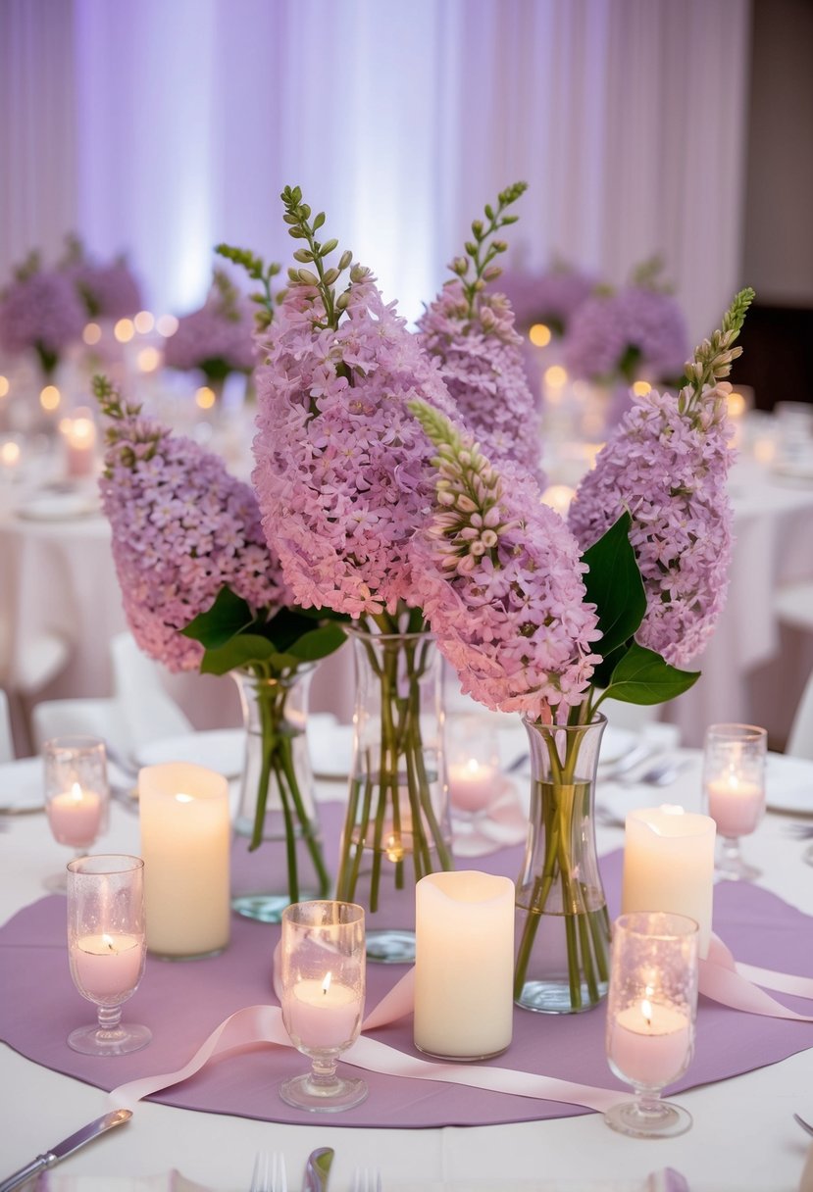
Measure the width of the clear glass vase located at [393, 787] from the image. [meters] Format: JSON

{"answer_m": 0.076}

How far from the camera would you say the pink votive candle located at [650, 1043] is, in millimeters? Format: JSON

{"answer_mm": 1516}

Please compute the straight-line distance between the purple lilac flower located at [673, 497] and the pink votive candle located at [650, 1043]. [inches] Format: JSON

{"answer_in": 16.1}

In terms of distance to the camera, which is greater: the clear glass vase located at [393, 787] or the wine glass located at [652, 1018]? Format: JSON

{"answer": "clear glass vase"}

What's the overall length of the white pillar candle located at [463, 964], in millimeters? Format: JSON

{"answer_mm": 136}

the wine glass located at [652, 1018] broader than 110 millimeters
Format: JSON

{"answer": false}

